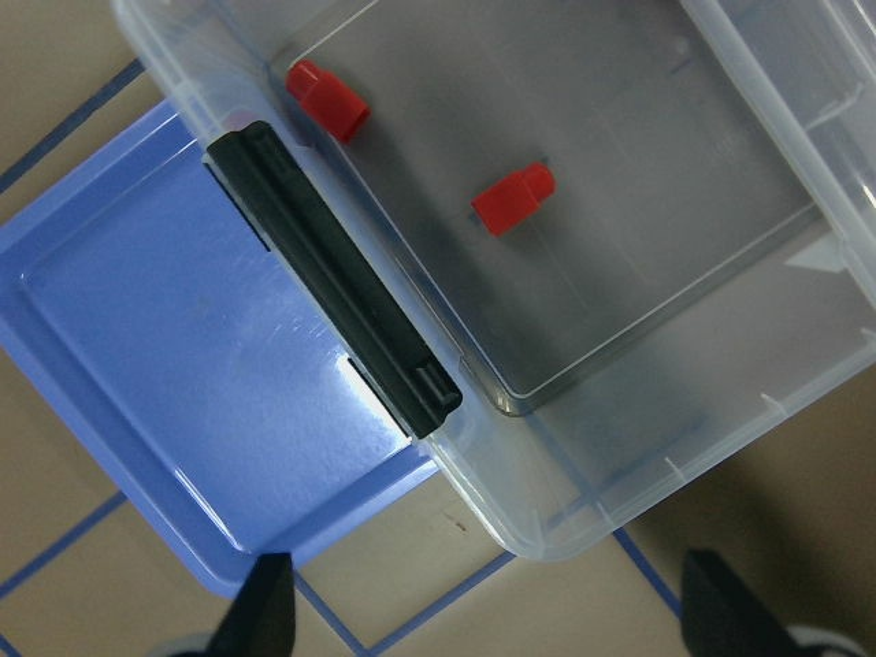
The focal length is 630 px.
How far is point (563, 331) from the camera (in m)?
0.496
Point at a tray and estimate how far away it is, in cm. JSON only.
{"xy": [179, 368], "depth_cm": 49.9}
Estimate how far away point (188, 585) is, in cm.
53.1
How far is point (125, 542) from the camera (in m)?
0.524
